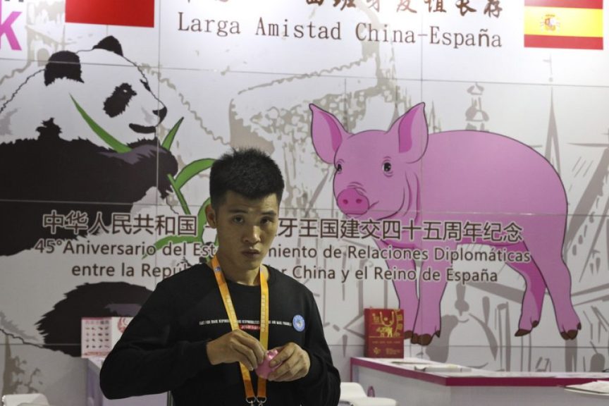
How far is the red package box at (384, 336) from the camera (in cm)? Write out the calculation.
Edge pixels: (384, 308), (384, 358)
Actual size ≈ 30.8 cm
Size in the image = 358 − 308 = 50 px
Focal length ≈ 900 px
Distance from the camera = focal length × actual size / size in the image = 900 × 30.8 / 50 = 554.4 cm
